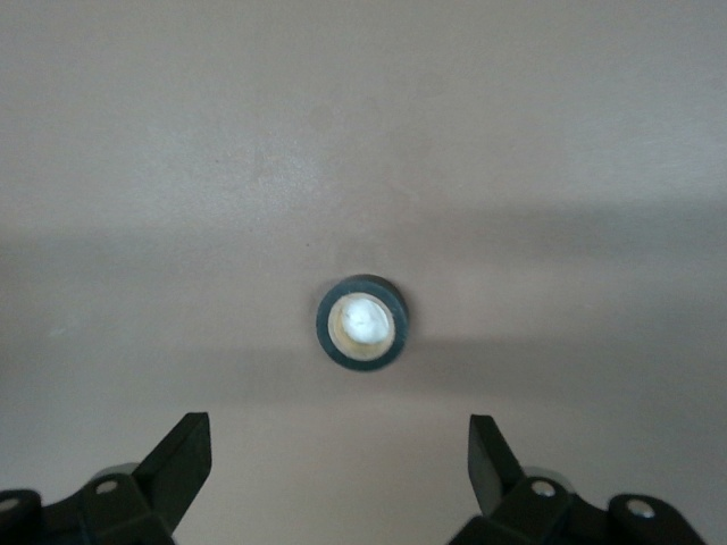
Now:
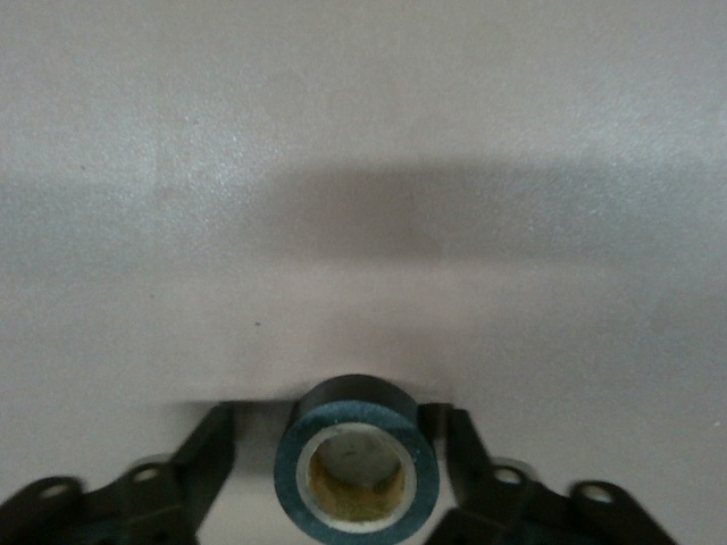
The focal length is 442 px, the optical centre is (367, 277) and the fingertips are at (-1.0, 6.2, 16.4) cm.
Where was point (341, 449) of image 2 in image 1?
[356, 319]
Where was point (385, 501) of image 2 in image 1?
[378, 347]
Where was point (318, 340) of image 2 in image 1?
[344, 253]
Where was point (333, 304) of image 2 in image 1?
[350, 233]
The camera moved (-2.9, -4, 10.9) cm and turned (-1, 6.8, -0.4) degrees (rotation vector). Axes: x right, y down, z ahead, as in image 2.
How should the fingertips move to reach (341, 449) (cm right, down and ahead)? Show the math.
Same point in image 1: (356, 319)
Lens distortion: small
With the camera's turn undone = (356, 319) rotated by (1, -6.8, 0.4) degrees = (303, 311)
Disparity in y = 311 - 449 = -138 px
Pixels from centre = 311 - 277 = 34 px
Depth = (focal length * move down - pixels from centre * move ahead) / disparity = (442 * (-4) - 34 * 10.9) / (-138) = (-1768 - 370.6) / (-138) = -2138.6 / (-138) = 15.5 cm
Right of the camera = (x - centre x) * depth / focal length = (341 - 367) * 15.5 / 442 = -0.9 cm
Down from the camera = (y - centre y) * depth / focal length = (449 - 277) * 15.5 / 442 = 6.0 cm
Offset = (right, down, depth) - fingertips = (-0.9, 6.0, 15.5) - (-1.0, 6.2, 16.4) = (0.1, -0.2, -0.9) cm
Between the fingers? yes
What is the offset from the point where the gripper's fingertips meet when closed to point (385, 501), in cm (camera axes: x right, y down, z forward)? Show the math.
Same point in image 1: (378, 347)
Lens distortion: small
With the camera's turn undone = (378, 347) rotated by (1, -6.8, 0.4) degrees = (325, 339)
Disparity in y = 339 - 501 = -162 px
Pixels from centre = 339 - 277 = 62 px
Depth = (focal length * move down - pixels from centre * move ahead) / disparity = (442 * (-4) - 62 * 10.9) / (-162) = (-1768 - 675.8) / (-162) = -2443.8 / (-162) = 15.1 cm
Right of the camera = (x - centre x) * depth / focal length = (385 - 367) * 15.1 / 442 = 0.6 cm
Down from the camera = (y - centre y) * depth / focal length = (501 - 277) * 15.1 / 442 = 7.7 cm
Offset = (right, down, depth) - fingertips = (0.6, 7.7, 15.1) - (-1.0, 6.2, 16.4) = (1.6, 1.5, -1.3) cm
Between the fingers? maybe
